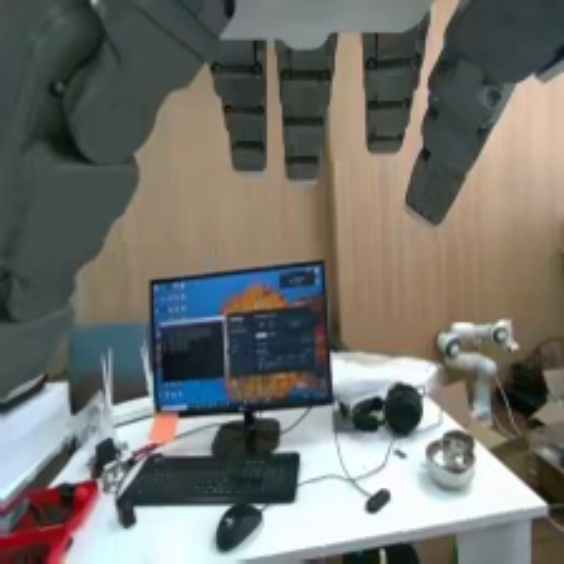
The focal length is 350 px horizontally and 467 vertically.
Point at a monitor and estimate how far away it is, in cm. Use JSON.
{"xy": [242, 341], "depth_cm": 105.5}
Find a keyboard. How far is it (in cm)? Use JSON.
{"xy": [263, 479], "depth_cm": 86.7}
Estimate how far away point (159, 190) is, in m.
2.68
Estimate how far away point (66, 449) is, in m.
1.21
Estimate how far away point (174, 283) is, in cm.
108.1
